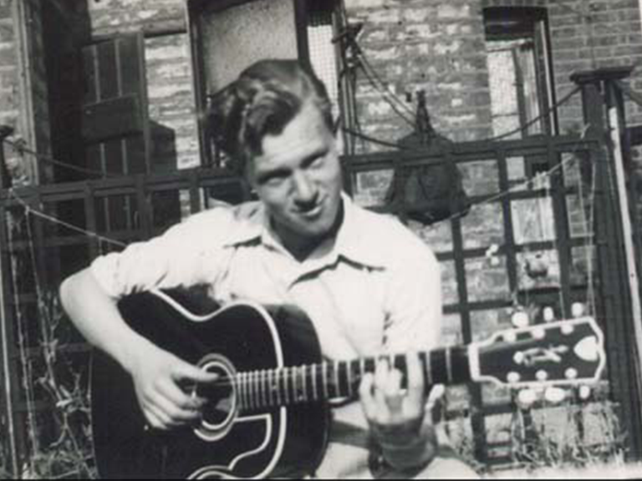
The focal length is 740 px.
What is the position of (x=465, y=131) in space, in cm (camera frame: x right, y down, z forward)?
(79, -60, 406)

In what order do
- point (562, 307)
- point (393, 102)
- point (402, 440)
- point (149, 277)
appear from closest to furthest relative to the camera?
point (402, 440) → point (149, 277) → point (562, 307) → point (393, 102)

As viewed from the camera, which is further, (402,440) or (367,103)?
(367,103)

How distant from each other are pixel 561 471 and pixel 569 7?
145 inches

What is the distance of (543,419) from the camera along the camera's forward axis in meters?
3.01

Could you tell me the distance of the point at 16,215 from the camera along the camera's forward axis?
118 inches

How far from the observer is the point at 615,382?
278cm

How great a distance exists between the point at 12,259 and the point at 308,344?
147 cm

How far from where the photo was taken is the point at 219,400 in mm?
2157

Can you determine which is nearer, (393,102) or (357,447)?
(357,447)

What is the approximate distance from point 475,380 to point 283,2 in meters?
2.77

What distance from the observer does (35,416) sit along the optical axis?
2.97 meters

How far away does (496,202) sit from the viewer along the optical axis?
11.4ft

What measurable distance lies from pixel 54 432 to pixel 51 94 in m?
1.94

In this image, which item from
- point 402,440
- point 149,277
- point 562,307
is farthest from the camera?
point 562,307

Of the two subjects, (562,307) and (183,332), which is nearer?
(183,332)

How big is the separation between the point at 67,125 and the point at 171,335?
2319mm

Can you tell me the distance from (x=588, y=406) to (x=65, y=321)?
6.88 ft

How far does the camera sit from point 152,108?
4326 millimetres

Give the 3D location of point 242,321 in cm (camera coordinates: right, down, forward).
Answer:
(-23, 24, 217)

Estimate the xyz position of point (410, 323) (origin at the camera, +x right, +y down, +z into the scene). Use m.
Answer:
(0.26, 0.24, 2.13)

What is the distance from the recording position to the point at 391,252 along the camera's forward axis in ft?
7.29

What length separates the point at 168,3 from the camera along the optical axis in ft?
14.3
